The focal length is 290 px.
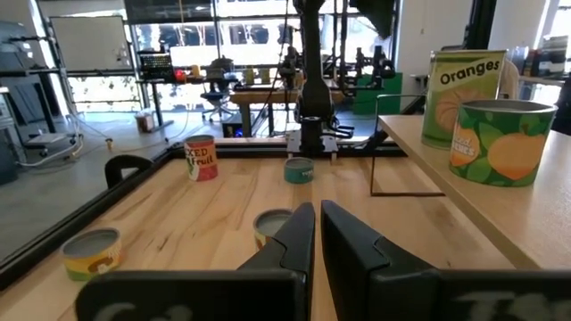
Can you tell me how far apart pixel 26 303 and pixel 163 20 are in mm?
4765

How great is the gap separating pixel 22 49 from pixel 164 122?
1775mm

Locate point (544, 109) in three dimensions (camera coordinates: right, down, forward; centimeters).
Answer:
(19.7, -4.1, 21.9)

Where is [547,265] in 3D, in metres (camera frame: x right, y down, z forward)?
(0.133, 0.052, 0.147)

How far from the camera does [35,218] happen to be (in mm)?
2100

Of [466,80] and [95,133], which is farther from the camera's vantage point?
[95,133]

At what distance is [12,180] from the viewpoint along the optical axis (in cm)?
277.5

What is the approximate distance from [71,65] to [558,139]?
5.108 metres

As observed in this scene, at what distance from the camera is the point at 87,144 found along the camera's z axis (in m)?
3.816

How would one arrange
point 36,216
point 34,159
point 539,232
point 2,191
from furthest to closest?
point 34,159
point 2,191
point 36,216
point 539,232

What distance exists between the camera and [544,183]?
0.229 meters

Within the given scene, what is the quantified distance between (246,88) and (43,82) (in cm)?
326.0

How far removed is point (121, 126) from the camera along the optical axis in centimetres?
449.3

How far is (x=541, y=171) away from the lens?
0.821ft

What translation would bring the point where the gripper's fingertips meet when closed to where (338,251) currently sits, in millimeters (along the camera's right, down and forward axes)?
(4, 5, -31)

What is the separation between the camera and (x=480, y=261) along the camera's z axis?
36.0 centimetres

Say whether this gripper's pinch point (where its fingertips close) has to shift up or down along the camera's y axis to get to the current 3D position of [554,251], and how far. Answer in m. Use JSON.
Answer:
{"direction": "down", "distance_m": 0.029}

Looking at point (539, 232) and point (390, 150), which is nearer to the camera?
point (539, 232)

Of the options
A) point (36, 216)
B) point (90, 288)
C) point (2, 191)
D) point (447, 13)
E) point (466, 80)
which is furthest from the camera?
point (447, 13)

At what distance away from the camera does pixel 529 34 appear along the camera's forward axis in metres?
3.559

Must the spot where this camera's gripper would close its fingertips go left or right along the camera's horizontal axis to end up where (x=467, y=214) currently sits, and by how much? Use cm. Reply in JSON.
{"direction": "right", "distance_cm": 11.8}

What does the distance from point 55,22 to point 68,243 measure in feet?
15.889

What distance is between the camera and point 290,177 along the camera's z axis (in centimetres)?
59.5

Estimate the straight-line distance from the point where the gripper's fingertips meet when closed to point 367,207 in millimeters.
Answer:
408

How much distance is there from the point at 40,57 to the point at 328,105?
4536mm

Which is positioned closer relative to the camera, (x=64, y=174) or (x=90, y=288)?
(x=90, y=288)

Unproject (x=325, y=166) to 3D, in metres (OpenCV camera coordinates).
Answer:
(0.086, 0.007, 0.678)
